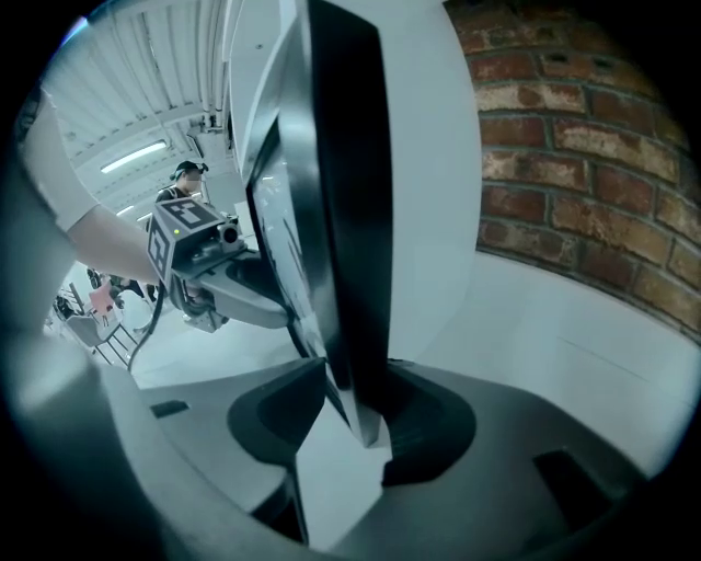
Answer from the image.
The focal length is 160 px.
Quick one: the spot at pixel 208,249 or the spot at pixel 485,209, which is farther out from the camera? The spot at pixel 485,209
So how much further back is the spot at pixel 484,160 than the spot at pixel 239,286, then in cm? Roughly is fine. 6 cm
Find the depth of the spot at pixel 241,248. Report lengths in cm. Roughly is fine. 18 cm
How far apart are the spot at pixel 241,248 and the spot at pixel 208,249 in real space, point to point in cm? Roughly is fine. 4 cm
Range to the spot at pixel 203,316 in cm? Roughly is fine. 16 cm
